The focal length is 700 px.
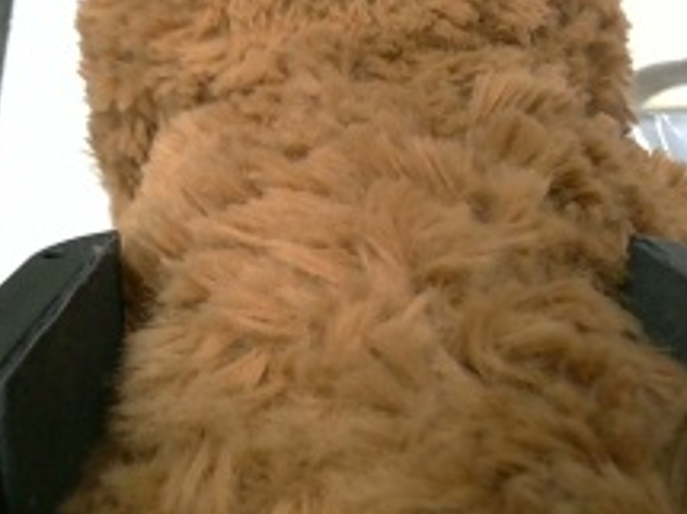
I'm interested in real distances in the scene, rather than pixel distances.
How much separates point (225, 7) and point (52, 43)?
0.577 feet

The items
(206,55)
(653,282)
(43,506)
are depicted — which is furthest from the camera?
(206,55)

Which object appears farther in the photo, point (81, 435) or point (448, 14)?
point (448, 14)

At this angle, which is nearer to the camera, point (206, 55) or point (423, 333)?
point (423, 333)

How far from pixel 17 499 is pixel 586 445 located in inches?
2.25

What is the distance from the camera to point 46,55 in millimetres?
266

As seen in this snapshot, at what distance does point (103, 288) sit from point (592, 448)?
6.0 centimetres

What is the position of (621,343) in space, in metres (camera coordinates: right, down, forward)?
(0.032, 0.010, 0.084)

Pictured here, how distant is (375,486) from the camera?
7.0cm

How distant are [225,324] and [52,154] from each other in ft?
0.653

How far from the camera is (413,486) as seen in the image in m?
0.070

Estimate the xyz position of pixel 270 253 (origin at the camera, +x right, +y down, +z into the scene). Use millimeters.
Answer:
(-9, 0, 85)

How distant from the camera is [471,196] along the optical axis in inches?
3.54

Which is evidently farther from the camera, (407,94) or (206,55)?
(206,55)

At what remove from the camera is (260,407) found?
0.251ft

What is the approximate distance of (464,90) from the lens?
0.101 metres

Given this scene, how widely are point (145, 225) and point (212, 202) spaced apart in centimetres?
1.1

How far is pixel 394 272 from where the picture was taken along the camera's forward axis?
0.272 feet

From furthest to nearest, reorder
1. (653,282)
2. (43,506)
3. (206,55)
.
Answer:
(206,55), (653,282), (43,506)

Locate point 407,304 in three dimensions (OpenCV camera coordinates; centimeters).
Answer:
(0.7, 0.5, 8.1)

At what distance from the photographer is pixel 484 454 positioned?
73 millimetres

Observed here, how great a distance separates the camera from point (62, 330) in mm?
75

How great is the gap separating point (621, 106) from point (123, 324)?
106mm
